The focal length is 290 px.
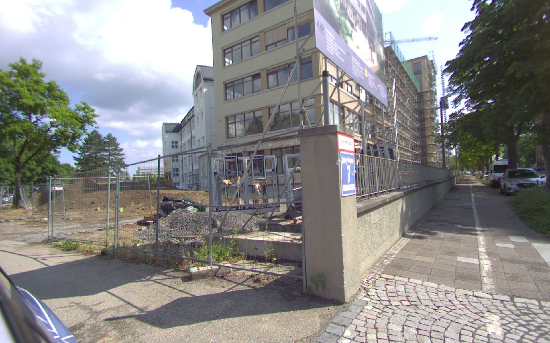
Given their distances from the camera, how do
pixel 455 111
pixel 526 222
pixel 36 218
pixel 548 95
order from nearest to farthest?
1. pixel 526 222
2. pixel 548 95
3. pixel 36 218
4. pixel 455 111

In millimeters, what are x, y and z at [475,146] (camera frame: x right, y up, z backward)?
(18836, 2125, -26245)

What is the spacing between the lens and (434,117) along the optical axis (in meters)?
65.0

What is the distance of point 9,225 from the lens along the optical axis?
583 inches

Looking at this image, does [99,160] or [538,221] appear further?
[99,160]

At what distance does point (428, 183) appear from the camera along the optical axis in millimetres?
10865

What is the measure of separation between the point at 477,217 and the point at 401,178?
12.9 ft

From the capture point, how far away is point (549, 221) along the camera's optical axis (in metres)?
6.87

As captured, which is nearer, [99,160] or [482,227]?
[482,227]

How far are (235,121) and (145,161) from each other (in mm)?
26010

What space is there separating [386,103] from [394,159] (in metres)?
2.32

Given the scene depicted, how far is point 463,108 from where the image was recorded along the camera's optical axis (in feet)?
74.0

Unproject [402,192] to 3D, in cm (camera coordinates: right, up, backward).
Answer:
(300, -48, -651)

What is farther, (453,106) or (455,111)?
(453,106)

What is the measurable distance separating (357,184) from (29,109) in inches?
1162

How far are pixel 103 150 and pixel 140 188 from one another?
61.6 metres

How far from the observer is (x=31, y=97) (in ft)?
74.1

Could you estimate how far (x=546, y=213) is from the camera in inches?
298

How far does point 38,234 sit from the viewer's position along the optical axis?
1118cm

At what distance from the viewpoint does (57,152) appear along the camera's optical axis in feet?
82.1

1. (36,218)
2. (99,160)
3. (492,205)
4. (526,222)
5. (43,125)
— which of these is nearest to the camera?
(526,222)

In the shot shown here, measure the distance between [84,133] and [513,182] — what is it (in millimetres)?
31000

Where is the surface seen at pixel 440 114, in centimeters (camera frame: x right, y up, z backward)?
(2017, 649, -3399)
